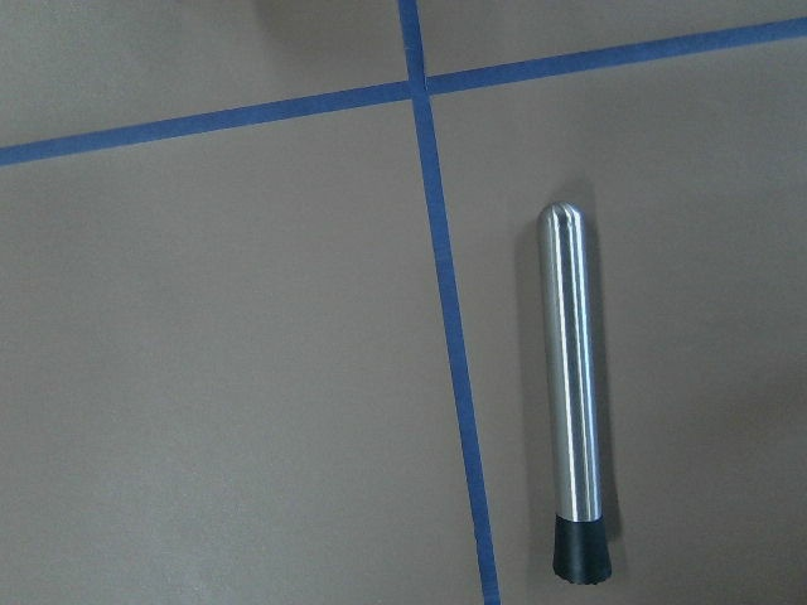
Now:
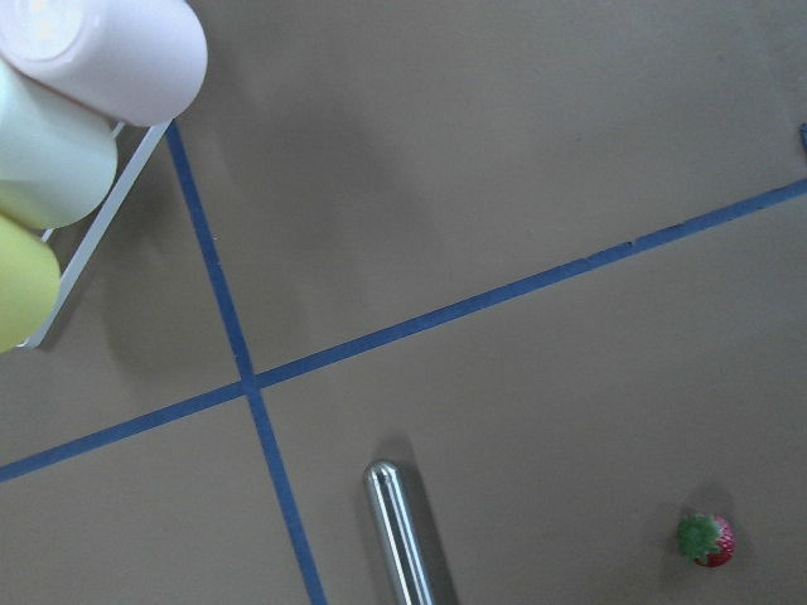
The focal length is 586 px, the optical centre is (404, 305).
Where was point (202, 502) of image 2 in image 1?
[343, 214]
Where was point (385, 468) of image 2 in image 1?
[569, 209]
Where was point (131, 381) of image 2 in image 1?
[279, 56]
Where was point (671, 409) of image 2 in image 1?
out of view
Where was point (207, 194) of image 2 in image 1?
out of view
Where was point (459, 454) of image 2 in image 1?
[647, 215]
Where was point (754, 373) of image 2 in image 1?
out of view
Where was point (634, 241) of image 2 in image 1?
out of view
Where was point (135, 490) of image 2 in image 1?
[268, 186]
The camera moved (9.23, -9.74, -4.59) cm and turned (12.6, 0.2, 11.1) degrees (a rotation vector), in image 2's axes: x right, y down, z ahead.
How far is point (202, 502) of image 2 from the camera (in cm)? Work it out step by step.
In image 1: (343, 214)
Lens distortion: small
Without the rotation = (343, 214) rotated by (-12.6, -0.2, -11.1) degrees = (338, 356)
Parallax in y = 356 - 502 = -146 px
Pixels from centre = 356 - 305 = 51 px
Depth = (focal length × move down - pixels from centre × move ahead) / parallax = (586 × (-9.74) - 51 × (-4.59)) / (-146) = (-5707.64 - (-234.09)) / (-146) = -5473.55 / (-146) = 37.5 cm
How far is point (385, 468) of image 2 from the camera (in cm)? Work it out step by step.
In image 1: (569, 209)
Lens distortion: small
Without the rotation = (569, 209) rotated by (-12.6, -0.2, -11.1) degrees = (555, 309)
Parallax in x = 555 - 385 = 170 px
Pixels from centre = 555 - 404 = 151 px
Depth = (focal length × move right - pixels from centre × move ahead) / parallax = (586 × 9.23 - 151 × (-4.59)) / 170 = (5408.78 - (-693.09)) / 170 = 6101.87 / 170 = 35.9 cm
